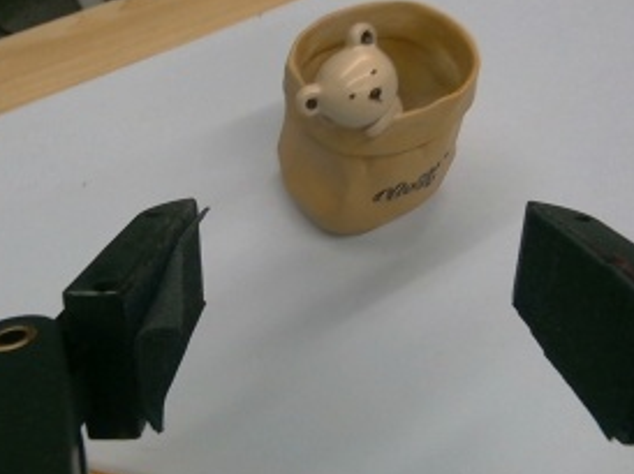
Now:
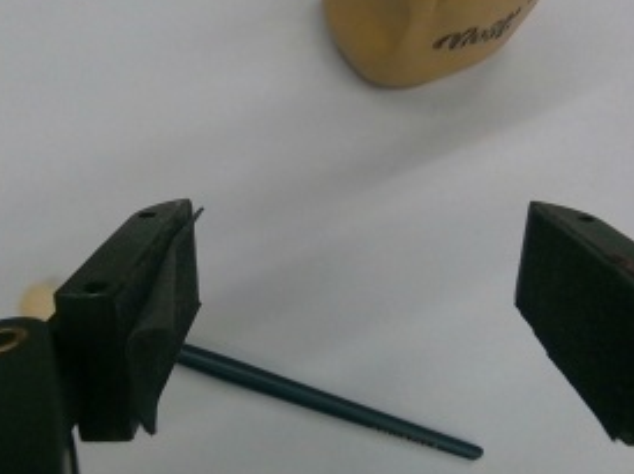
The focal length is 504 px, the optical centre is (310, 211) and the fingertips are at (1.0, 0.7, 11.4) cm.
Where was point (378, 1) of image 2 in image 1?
[321, 171]
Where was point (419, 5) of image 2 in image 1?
[353, 172]
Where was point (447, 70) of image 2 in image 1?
[391, 215]
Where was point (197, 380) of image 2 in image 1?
out of view
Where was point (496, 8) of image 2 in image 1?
[417, 166]
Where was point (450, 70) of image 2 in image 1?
[393, 215]
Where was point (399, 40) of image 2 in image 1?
[343, 198]
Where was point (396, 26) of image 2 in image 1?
[339, 188]
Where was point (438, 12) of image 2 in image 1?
[369, 176]
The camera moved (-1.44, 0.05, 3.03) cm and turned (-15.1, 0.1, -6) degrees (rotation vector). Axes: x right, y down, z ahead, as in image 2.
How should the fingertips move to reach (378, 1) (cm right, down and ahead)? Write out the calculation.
Same point in image 1: (321, 171)
Lens distortion: small
Without the rotation = (321, 171) rotated by (15.1, -0.1, 6) degrees = (332, 33)
Shift in x = 332 − 378 = -46 px
Pixels from centre = 332 − 310 = 22 px
Depth = (focal length × move right − pixels from centre × move ahead) ÷ shift = (504 × (-1.44) − 22 × 3.03) ÷ (-46) = (-725.76 − 66.66) ÷ (-46) = -792.42 ÷ (-46) = 17.2 cm
Right of the camera = (x − centre x) × depth ÷ focal length = (378 − 310) × 17.2 ÷ 504 = 2.3 cm
Down from the camera = (y − centre y) × depth ÷ focal length = (1 − 211) × 17.2 ÷ 504 = -7.2 cm
From the fingertips = (right, down, depth) − fingertips = (2.3, -7.2, 17.2) − (1.0, 0.7, 11.4) = (1.3, -7.9, 5.8) cm
Would closing now pinch that exact spot? no
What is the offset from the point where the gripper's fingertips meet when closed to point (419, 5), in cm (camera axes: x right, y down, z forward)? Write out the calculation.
Same point in image 1: (353, 172)
Lens distortion: small
Without the rotation = (353, 172) rotated by (15.1, -0.1, 6) degrees = (366, 38)
Shift in x = 366 − 419 = -53 px
Pixels from centre = 366 − 310 = 56 px
Depth = (focal length × move right − pixels from centre × move ahead) ÷ shift = (504 × (-1.44) − 56 × 3.03) ÷ (-53) = (-725.76 − 169.68) ÷ (-53) = -895.44 ÷ (-53) = 16.9 cm
Right of the camera = (x − centre x) × depth ÷ focal length = (419 − 310) × 16.9 ÷ 504 = 3.7 cm
Down from the camera = (y − centre y) × depth ÷ focal length = (5 − 211) × 16.9 ÷ 504 = -6.9 cm
From the fingertips = (right, down, depth) − fingertips = (3.7, -6.9, 16.9) − (1.0, 0.7, 11.4) = (2.7, -7.6, 5.5) cm
Would closing now pinch that exact spot? no
